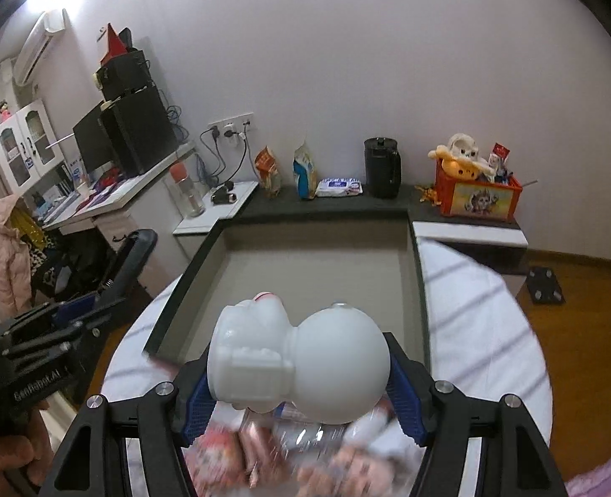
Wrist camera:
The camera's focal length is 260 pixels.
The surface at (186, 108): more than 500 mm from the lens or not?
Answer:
Yes.
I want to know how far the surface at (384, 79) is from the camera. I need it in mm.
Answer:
801 mm.
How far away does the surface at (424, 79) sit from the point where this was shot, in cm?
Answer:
75.0 cm.
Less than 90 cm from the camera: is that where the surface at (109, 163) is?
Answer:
No.
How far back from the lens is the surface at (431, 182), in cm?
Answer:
102.6 cm.
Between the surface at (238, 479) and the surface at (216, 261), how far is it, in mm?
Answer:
293 mm.
